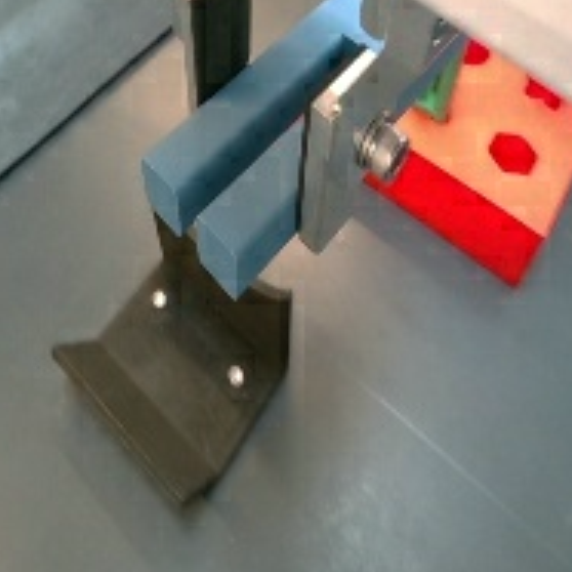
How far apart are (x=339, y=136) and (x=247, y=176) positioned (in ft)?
0.099

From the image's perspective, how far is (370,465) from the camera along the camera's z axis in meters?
0.321

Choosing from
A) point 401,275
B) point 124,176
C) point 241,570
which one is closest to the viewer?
point 241,570

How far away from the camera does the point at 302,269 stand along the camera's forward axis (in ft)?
1.258

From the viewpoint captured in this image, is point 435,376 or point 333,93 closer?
point 333,93

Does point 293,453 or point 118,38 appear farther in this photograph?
point 118,38

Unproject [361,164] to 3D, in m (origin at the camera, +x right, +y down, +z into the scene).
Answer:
(0.018, -0.022, 0.115)

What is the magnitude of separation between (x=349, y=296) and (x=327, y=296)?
0.054 ft

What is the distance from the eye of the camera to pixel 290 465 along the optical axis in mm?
319

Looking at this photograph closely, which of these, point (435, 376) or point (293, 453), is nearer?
point (293, 453)

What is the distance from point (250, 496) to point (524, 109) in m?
0.308

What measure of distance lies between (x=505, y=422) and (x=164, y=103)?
360 mm

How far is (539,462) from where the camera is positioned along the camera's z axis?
326 mm

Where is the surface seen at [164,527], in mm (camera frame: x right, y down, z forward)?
(-76, 113, 300)

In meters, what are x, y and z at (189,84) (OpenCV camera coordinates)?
(-0.029, -0.046, 0.140)

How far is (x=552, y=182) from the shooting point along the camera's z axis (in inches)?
14.16

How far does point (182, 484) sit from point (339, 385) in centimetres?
12.1

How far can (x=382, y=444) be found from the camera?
0.327 m

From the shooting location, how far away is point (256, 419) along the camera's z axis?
330 mm

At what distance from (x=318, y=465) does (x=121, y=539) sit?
0.423ft

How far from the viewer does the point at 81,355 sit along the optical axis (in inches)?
12.53

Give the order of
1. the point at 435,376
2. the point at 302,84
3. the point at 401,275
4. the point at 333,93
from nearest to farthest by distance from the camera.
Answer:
the point at 333,93 < the point at 302,84 < the point at 435,376 < the point at 401,275

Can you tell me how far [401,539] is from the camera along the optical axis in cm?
30.3
